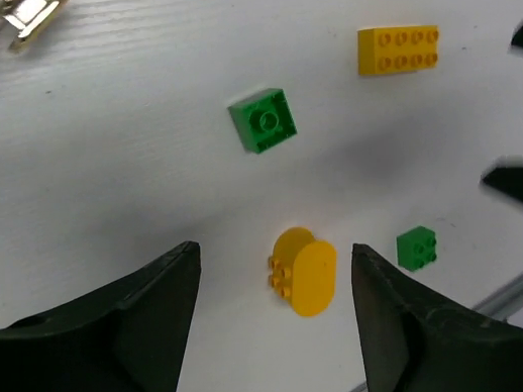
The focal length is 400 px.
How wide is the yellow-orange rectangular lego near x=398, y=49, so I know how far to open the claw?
3.1 centimetres
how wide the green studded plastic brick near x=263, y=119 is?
3.5 centimetres
